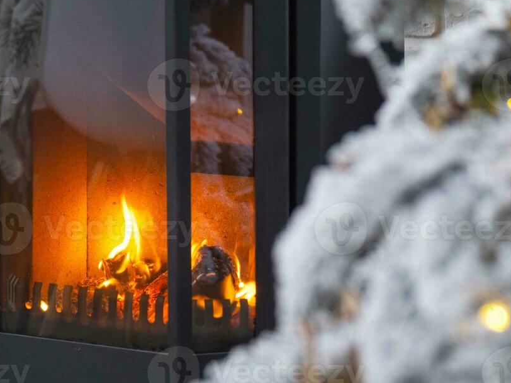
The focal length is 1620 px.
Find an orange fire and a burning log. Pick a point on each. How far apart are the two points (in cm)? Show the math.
Orange fire: pixel (129, 257), depth ≈ 237.1 cm
Burning log: pixel (213, 273), depth ≈ 230.6 cm
Difference in the image plane ≈ 12.5 cm
Depth difference = 237.1 − 230.6 = 6.5 cm
Straight-line distance = √(difference in the image plane² + depth difference²) = √(12.5² + 6.5²) = 14.1 cm
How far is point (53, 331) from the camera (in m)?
2.394
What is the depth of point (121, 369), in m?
2.330
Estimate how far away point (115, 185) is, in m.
2.362
